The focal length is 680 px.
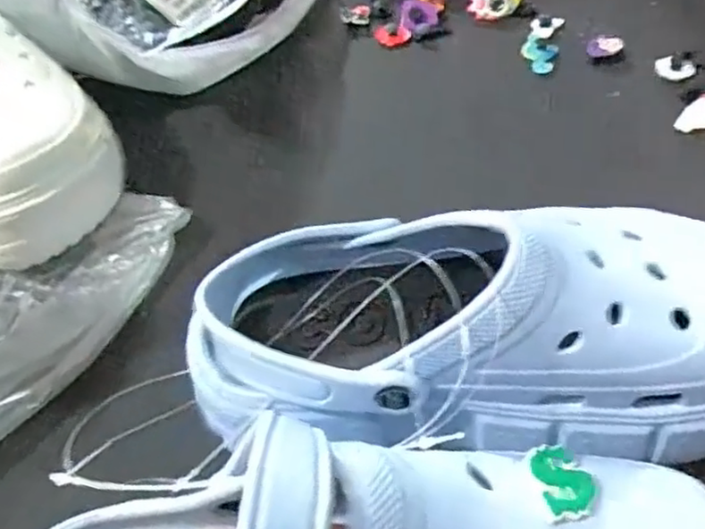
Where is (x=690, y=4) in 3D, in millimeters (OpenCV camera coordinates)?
(269, -206, 521)

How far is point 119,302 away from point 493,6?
0.363 metres

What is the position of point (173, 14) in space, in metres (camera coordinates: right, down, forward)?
(-0.112, -0.158, 0.425)

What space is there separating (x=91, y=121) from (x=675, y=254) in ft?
1.065

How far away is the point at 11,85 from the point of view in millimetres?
397

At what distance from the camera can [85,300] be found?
1.303ft

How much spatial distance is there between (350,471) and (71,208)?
275mm

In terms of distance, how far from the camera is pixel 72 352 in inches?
14.62

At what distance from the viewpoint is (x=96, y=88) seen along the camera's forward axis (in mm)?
463

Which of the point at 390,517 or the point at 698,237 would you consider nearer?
the point at 390,517

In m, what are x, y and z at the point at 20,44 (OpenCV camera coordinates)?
(-0.203, -0.136, 0.419)

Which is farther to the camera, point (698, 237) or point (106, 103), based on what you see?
point (106, 103)

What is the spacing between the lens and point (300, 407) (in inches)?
10.71

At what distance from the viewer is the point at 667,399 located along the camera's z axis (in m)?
0.262

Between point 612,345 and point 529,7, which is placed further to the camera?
point 529,7

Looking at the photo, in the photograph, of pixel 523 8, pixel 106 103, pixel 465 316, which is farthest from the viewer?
pixel 523 8

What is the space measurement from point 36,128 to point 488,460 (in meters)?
0.312

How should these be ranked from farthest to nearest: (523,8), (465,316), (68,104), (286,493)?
1. (523,8)
2. (68,104)
3. (465,316)
4. (286,493)

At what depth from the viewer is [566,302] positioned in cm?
24.2

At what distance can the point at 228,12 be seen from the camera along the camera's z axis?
17.55 inches

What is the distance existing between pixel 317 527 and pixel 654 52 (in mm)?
444

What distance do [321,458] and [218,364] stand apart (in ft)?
0.359

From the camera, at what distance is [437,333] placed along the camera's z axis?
0.248 m
